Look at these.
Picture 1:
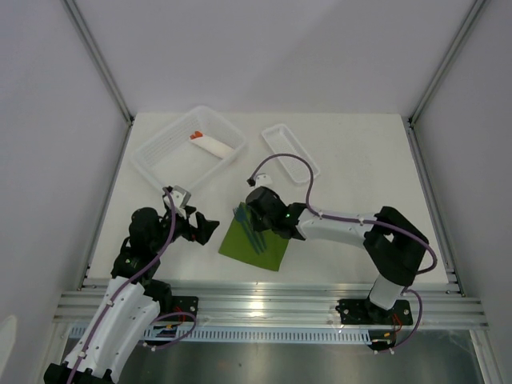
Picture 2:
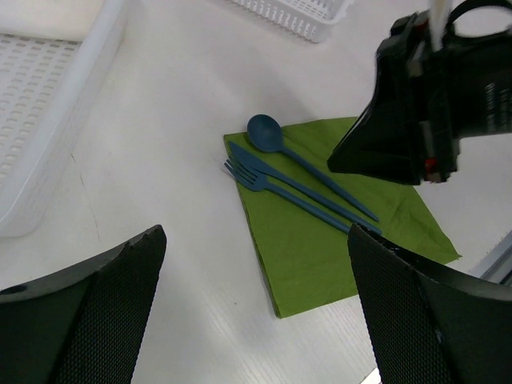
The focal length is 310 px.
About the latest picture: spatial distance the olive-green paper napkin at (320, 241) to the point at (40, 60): 35.1 cm
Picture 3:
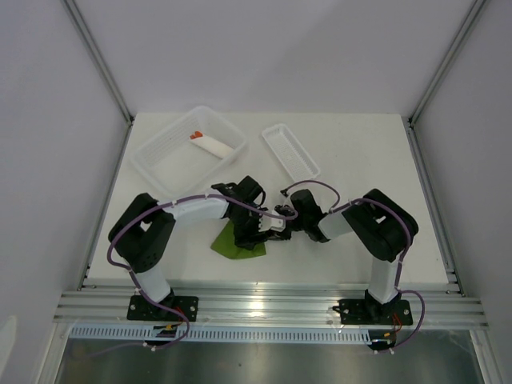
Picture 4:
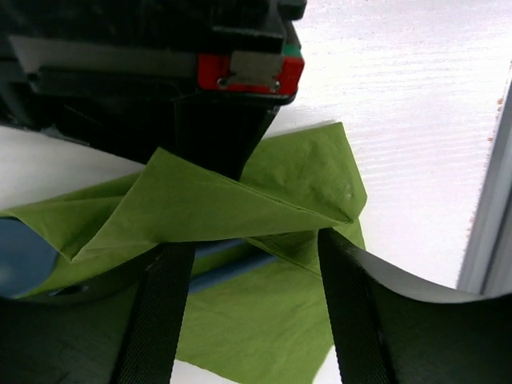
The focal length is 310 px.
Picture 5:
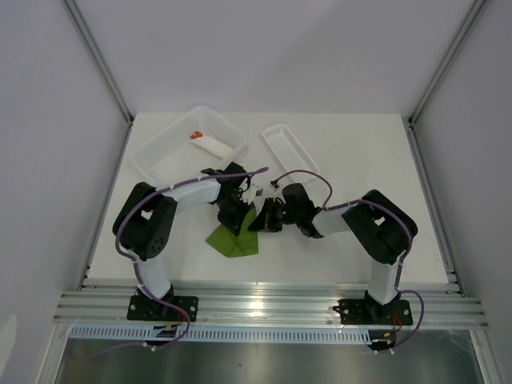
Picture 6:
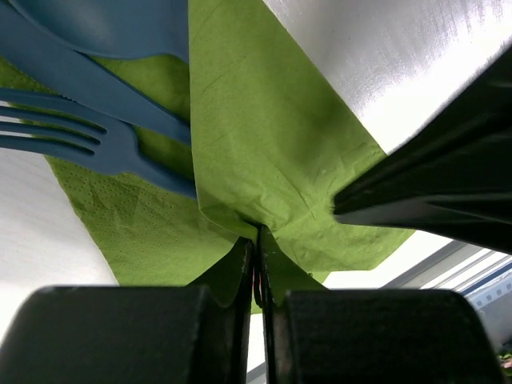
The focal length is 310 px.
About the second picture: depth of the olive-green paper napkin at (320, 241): 30.6 cm
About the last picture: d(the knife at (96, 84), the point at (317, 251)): 11.9 cm
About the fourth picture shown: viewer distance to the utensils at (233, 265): 16.0 cm
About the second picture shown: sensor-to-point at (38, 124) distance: 19.9 cm
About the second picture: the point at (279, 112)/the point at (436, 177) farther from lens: The point at (279, 112)
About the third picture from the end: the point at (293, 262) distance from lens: 16.4 cm
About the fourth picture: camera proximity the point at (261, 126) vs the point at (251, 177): The point at (261, 126)
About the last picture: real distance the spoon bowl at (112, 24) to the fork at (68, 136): 3.7 cm
